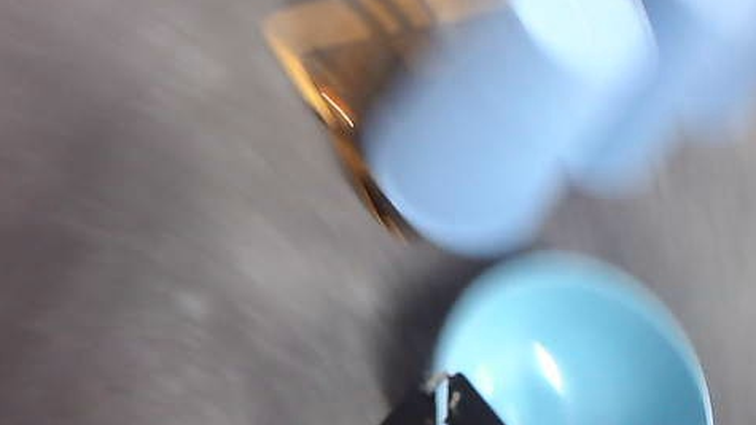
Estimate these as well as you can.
Say whether the arm needs to shift left or right to align with the bowl at pixel (589, 392). -> Right
Report the depth value at the bowl at pixel (589, 392). -> 33.6 cm
